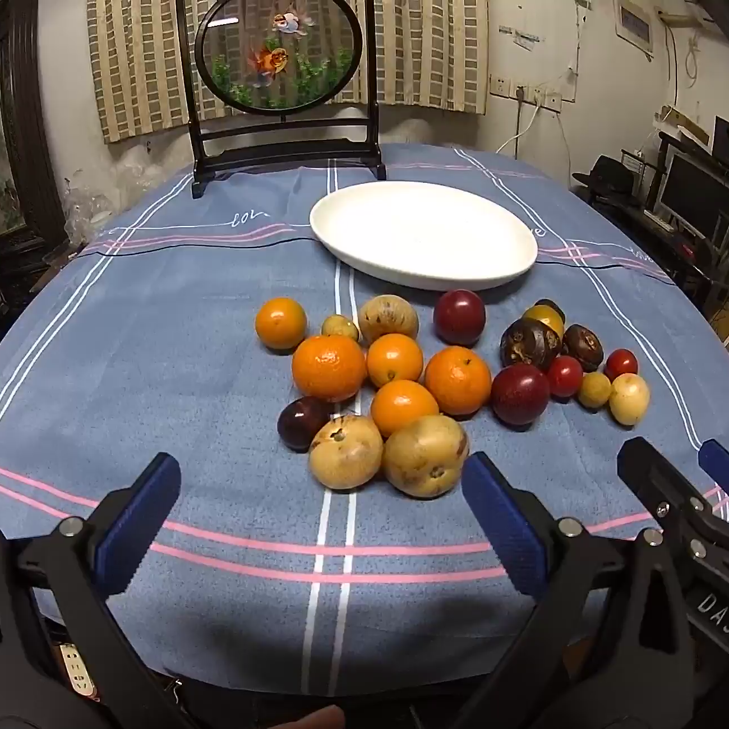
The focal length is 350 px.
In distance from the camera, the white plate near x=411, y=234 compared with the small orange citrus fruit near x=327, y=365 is farther.
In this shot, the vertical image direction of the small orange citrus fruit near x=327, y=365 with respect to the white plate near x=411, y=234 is down.
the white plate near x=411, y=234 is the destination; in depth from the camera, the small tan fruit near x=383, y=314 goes farther
